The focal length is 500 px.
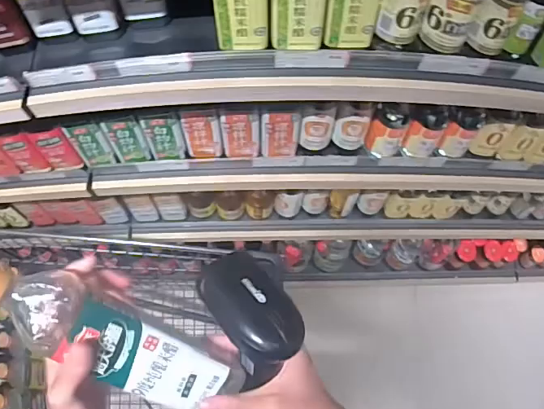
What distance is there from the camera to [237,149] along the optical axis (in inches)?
34.20

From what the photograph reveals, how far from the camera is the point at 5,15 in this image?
56.9 cm

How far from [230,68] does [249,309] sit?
35.3 centimetres

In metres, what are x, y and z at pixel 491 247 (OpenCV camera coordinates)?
(0.663, 0.109, 1.401)

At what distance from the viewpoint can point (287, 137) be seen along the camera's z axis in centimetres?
82.7

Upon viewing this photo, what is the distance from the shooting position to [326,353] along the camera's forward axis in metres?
1.367

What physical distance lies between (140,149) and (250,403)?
0.548 m

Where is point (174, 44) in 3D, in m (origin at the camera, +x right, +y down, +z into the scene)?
(-0.123, -0.217, 0.646)

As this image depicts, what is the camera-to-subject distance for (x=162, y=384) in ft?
1.253

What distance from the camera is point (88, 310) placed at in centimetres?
34.3

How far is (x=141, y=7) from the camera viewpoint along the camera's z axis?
61.7cm

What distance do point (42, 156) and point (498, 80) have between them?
75.3 centimetres

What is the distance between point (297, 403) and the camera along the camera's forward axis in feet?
1.379

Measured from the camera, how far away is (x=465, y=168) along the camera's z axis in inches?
36.52

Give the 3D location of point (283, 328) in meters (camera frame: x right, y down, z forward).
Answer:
(0.011, 0.099, 0.397)
